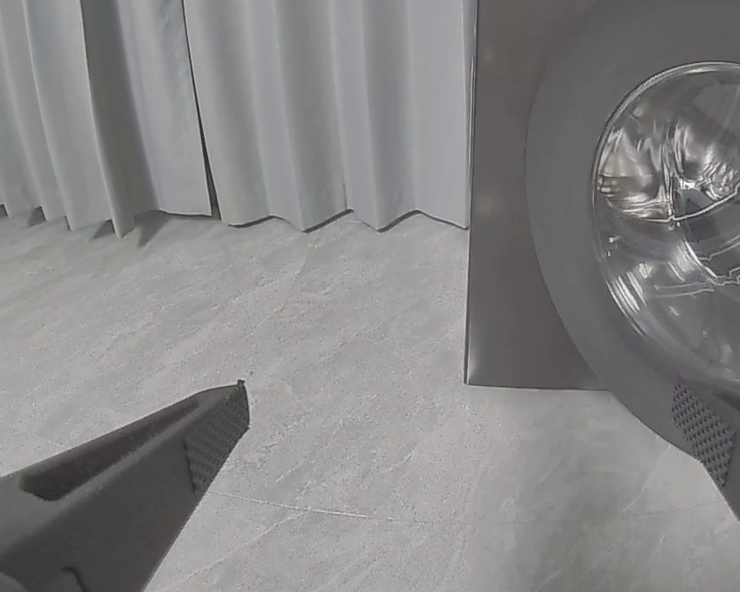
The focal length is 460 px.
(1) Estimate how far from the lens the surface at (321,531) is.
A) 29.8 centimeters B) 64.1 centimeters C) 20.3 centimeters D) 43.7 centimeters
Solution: B)
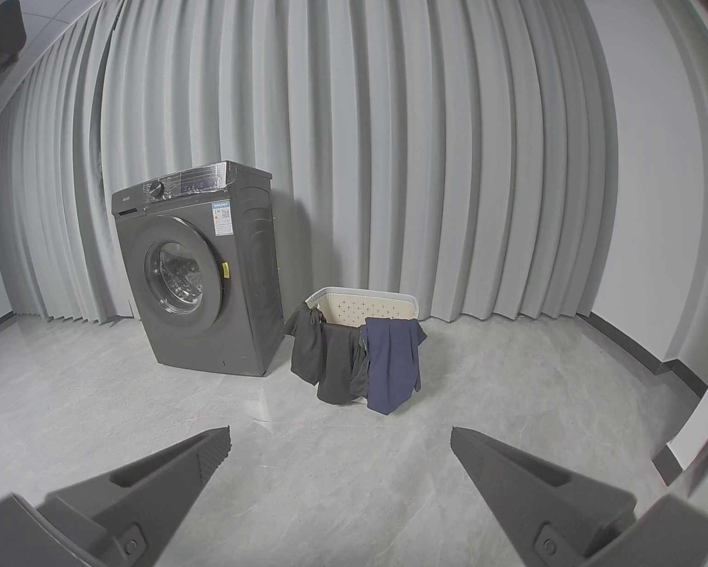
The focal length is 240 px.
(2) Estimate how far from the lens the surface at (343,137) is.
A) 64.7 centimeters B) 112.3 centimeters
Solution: B)
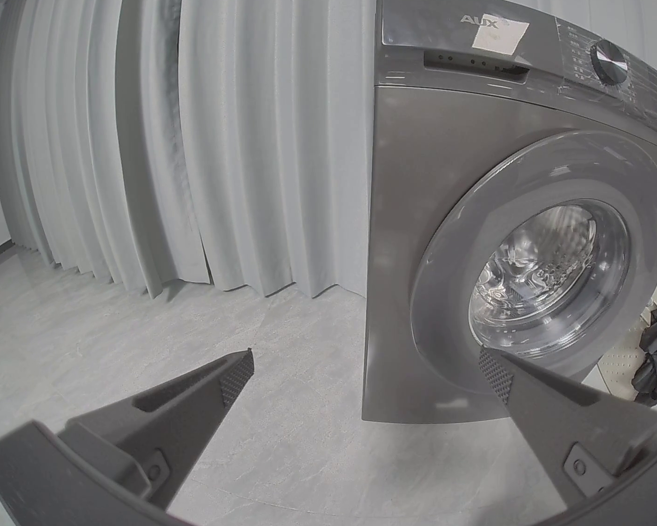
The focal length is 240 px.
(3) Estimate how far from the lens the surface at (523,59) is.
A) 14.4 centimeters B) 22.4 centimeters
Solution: A)
